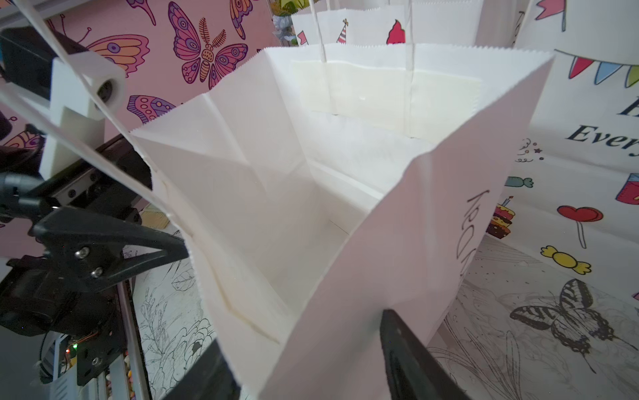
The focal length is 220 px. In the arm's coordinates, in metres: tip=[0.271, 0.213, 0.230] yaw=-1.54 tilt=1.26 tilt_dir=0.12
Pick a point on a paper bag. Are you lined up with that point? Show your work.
Paper bag: pixel (569, 207)
Spot straight below the gripper: (371, 392)
Offset right in the image ≈ 0.224 m
Offset up in the image ≈ 0.118 m
Image right, in the arm's axes = (cos(yaw), sin(yaw)) = (cos(-1.54), sin(-1.54)) = (0.031, -1.000)
Image up, in the arm's axes = (-sin(yaw), cos(yaw)) = (1.000, 0.031)
Move = offset right · image right + offset up · image up = 0.224 · (0.031, -1.000) + 0.118 · (1.000, 0.031) = (0.125, -0.220) m
Target = tip + move = (0.271, 0.213) + (0.125, -0.220) = (0.396, -0.007) m
Distance to move = √(0.125² + (-0.220)²) = 0.253 m
Lined up (within 0.02 m)? 0.253 ≥ 0.02, so no
